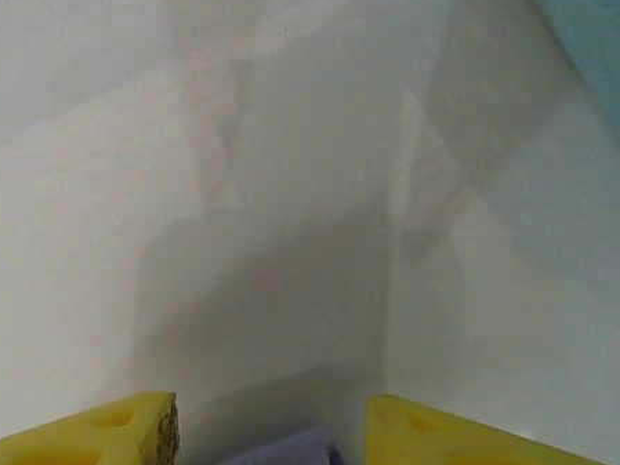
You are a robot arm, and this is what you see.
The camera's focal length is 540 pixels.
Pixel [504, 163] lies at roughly 9 cm from the camera.
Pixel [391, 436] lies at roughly 8 cm from the camera.
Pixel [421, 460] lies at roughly 7 cm from the camera.
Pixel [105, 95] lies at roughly 9 cm from the camera.
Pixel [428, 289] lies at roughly 10 cm from the camera.
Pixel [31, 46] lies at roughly 9 cm from the camera.
